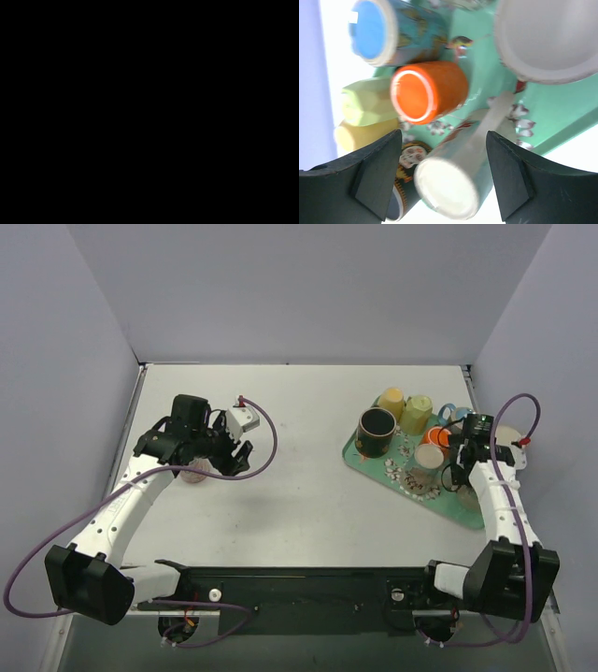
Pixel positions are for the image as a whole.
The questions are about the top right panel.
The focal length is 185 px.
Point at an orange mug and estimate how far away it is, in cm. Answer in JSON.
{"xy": [427, 91], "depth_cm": 22.7}
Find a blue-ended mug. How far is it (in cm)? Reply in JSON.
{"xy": [374, 28], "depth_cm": 20.5}
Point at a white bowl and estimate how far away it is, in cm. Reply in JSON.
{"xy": [546, 37], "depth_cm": 10.8}
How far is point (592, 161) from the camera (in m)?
0.23
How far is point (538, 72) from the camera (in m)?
0.12
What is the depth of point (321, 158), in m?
0.56
